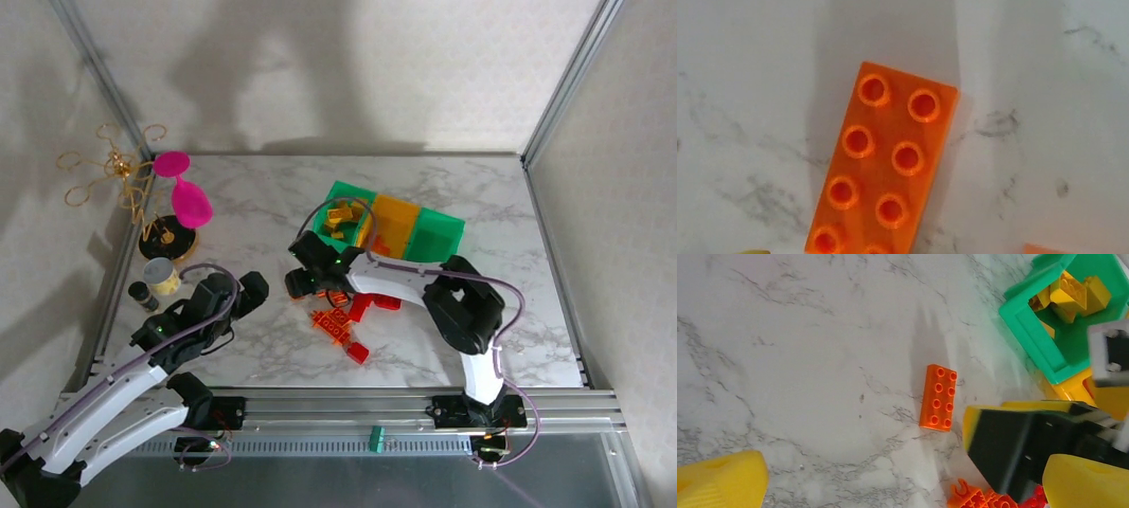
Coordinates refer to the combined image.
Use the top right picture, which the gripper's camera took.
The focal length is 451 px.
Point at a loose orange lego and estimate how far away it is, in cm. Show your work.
Pixel: (881, 174)
Opposite edges: (831, 159), (930, 189)
Size in the image = sqrt((930 - 831)^2 + (189 - 159)^2) = 103 px
True size ≈ 3.2 cm
Depth = focal length * true size / size in the image = 451 * 3.2 / 103 = 14.0 cm
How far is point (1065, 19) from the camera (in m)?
0.137
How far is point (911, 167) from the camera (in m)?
0.131
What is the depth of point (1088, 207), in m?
0.132
